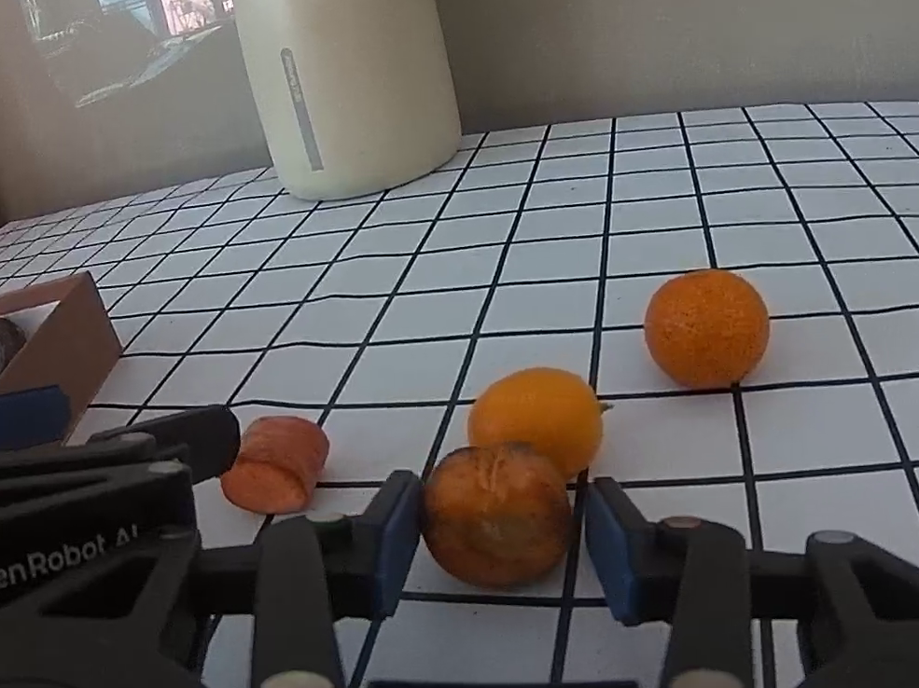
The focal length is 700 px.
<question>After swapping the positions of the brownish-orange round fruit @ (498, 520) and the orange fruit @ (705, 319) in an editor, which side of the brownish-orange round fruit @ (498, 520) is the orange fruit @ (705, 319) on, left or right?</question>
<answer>left</answer>
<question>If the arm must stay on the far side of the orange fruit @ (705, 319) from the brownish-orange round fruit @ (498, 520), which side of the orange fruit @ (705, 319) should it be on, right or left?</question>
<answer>right</answer>
